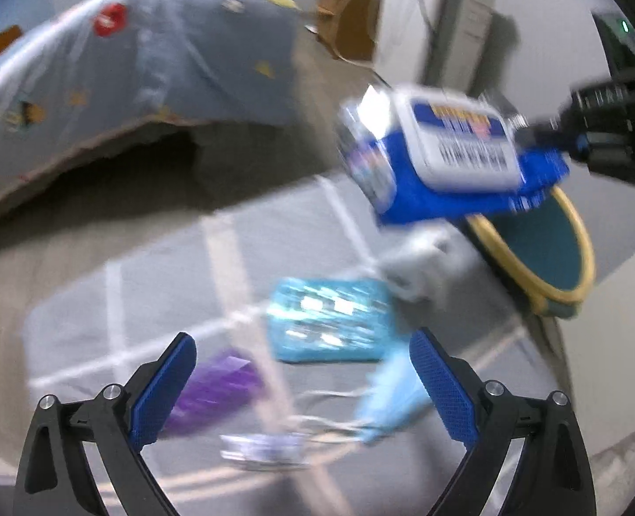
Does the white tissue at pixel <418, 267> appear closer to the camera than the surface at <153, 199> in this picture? yes
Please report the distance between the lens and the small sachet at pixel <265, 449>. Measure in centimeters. approximately 15.5 cm
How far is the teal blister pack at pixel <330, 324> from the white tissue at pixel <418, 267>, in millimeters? approximately 104 mm
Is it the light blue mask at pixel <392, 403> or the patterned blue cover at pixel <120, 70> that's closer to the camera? the light blue mask
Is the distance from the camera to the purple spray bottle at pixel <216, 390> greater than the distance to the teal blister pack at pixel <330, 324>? no
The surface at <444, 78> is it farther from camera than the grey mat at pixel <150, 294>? yes
